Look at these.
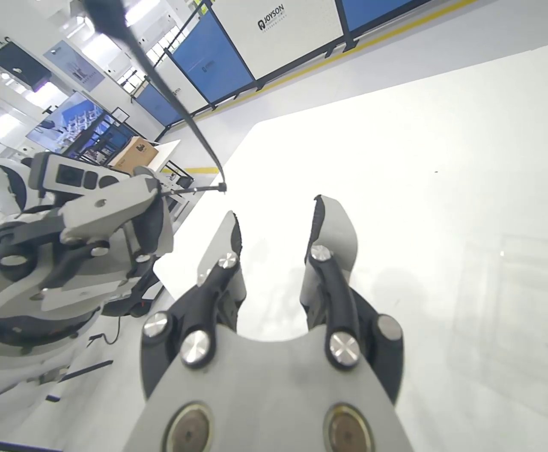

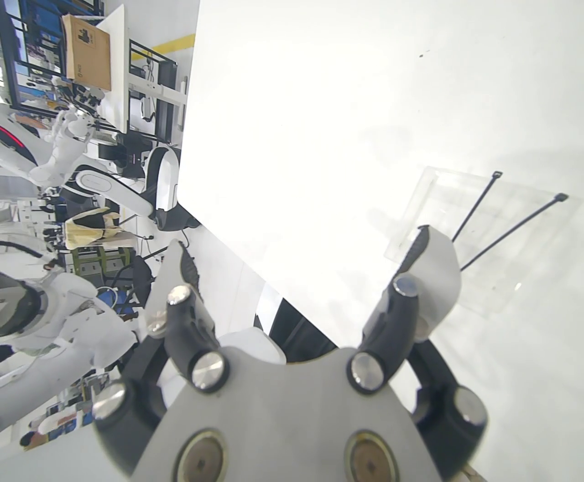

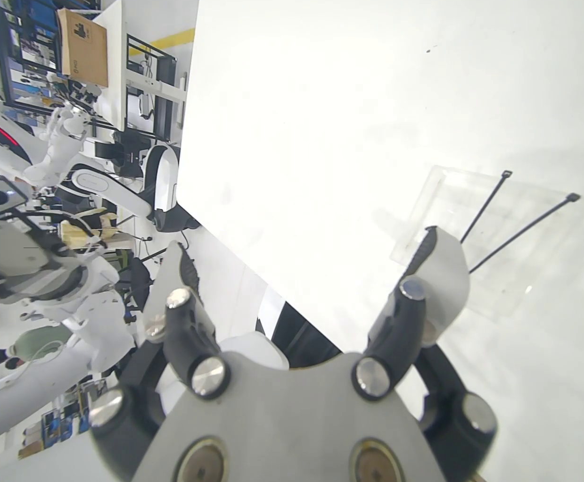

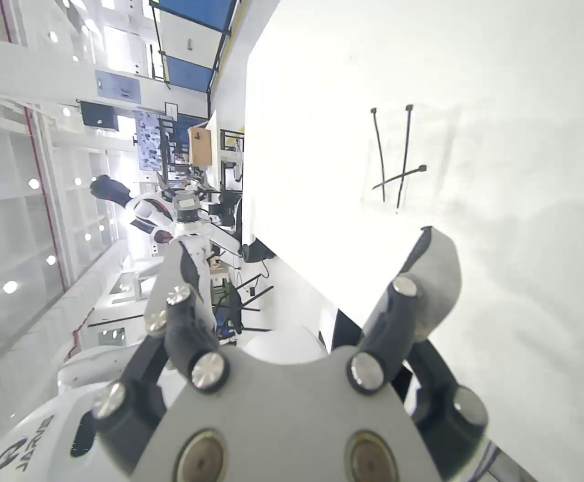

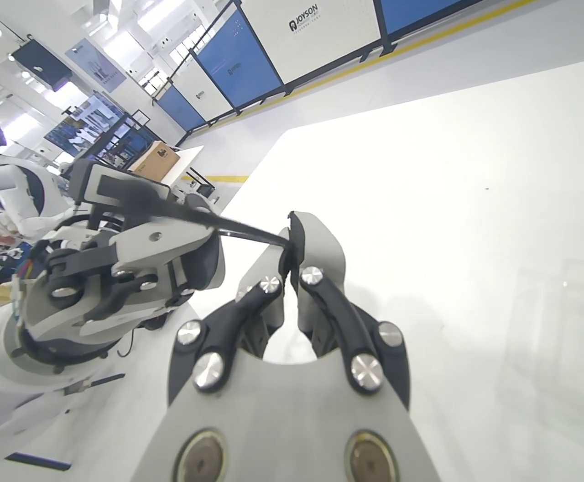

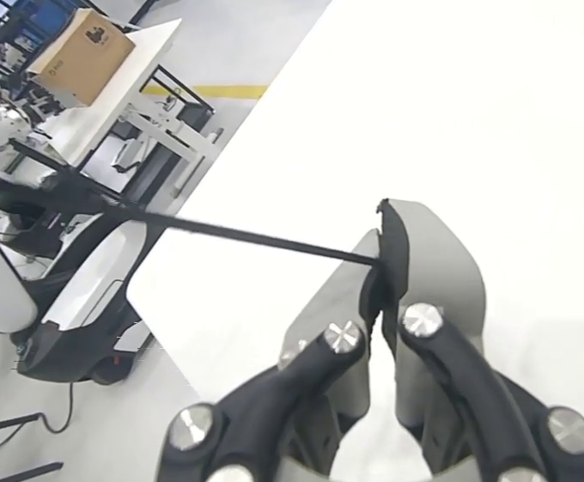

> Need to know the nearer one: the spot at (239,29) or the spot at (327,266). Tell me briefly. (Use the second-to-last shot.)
The spot at (327,266), by the look of it.
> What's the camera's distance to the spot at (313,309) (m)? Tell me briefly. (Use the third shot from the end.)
Looks like 1.68 m.
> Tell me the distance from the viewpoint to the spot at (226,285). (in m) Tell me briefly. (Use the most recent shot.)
0.46 m or so.
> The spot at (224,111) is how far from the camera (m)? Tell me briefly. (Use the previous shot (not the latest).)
4.11 m.
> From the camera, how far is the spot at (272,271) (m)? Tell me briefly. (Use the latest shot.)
Close to 0.41 m.
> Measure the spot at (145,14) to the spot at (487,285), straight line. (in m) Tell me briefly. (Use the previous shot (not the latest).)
Around 6.62 m, point to point.
